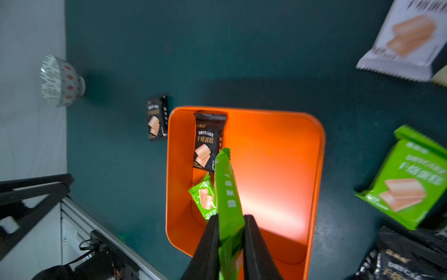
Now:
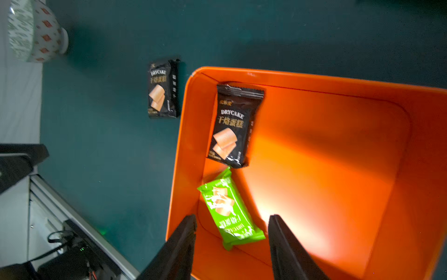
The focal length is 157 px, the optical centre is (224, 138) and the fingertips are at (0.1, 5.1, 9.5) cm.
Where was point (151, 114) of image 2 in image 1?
[151, 138]
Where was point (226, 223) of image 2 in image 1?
[210, 215]
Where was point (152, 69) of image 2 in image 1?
[148, 105]
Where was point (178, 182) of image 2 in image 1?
[171, 187]
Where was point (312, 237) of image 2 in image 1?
[269, 216]
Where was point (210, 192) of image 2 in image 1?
[197, 193]
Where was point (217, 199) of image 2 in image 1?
[202, 198]
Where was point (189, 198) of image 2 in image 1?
[183, 199]
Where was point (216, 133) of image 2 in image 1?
[197, 148]
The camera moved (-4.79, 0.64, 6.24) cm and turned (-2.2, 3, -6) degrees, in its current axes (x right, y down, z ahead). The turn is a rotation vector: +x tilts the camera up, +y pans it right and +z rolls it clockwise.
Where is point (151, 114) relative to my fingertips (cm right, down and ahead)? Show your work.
Match in image 1: (151, 138)
Lens distortion: small
Without the rotation = (151, 138) rotated by (2.2, -3, 6) degrees = (141, 124)
Disparity in x = 141 − 151 = -10 px
Pixels from centre = 141 − 224 = -83 px
Depth = (focal length × move right − pixels from centre × move ahead) / disparity = (157 × (-4.79) − (-83) × 6.24) / (-10) = (-752.03 − (-517.92)) / (-10) = -234.11 / (-10) = 23.4 cm
Right of the camera ≈ -10.9 cm
Down from the camera ≈ -3.2 cm
Offset = (right, down, depth) − fingertips = (-10.9, -3.2, 23.4) − (0.1, 5.1, 9.5) = (-11.0, -8.3, 13.9) cm
Is that point where the fingertips would close? no
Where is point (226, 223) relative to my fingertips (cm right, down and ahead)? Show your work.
Match in image 1: (210, 215)
Lens distortion: small
Without the rotation = (210, 215) rotated by (2.2, -3, 6) degrees = (194, 206)
Disparity in x = 194 − 226 = -32 px
Pixels from centre = 194 − 224 = -30 px
Depth = (focal length × move right − pixels from centre × move ahead) / disparity = (157 × (-4.79) − (-30) × 6.24) / (-32) = (-752.03 − (-187.2)) / (-32) = -564.83 / (-32) = 17.7 cm
Right of the camera ≈ 0.2 cm
Down from the camera ≈ 9.0 cm
Offset = (right, down, depth) − fingertips = (0.2, 9.0, 17.7) − (0.1, 5.1, 9.5) = (0.1, 3.9, 8.2) cm
Is that point where the fingertips would close? no
